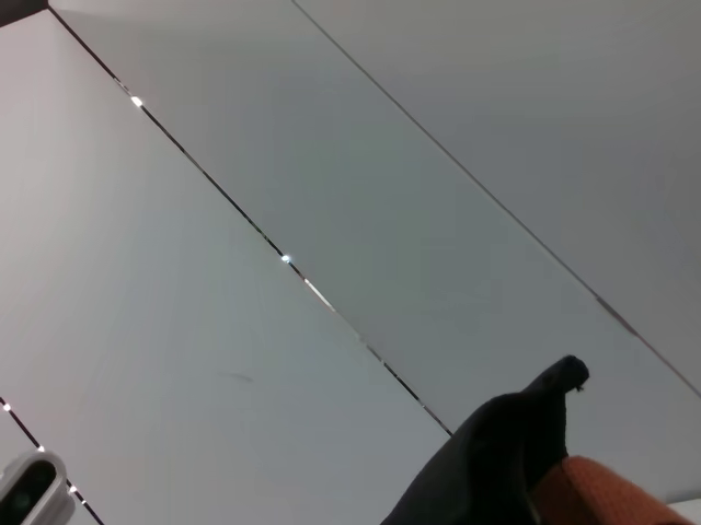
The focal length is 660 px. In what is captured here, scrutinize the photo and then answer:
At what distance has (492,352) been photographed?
0.75 metres

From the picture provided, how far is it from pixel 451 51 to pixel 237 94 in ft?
1.12

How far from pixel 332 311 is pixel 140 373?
0.27m

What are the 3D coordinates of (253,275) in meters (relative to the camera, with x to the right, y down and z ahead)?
(-0.149, 0.016, 0.947)

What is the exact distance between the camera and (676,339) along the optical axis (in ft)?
1.89

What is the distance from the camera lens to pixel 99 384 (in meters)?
0.84

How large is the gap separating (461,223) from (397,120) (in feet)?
0.40

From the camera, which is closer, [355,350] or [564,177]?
[564,177]

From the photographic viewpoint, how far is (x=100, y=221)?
92.7 cm

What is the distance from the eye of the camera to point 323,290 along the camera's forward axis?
0.93 metres

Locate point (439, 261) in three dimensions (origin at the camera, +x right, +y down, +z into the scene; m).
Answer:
(0.090, -0.002, 0.730)

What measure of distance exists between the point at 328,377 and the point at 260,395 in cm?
9.5

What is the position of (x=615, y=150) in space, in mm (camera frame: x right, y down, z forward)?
(199, -88, 517)

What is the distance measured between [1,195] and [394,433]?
2.052 ft

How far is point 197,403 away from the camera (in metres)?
0.86

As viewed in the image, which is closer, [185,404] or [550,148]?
[550,148]

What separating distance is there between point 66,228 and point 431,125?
0.55 metres

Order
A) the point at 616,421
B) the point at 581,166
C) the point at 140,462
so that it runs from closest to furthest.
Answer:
the point at 581,166, the point at 616,421, the point at 140,462

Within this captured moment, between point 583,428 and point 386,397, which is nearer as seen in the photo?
point 583,428

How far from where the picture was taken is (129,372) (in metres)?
0.85

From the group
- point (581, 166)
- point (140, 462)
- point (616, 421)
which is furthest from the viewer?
point (140, 462)

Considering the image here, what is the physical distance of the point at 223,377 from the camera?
34.59 inches

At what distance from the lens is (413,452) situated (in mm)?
899
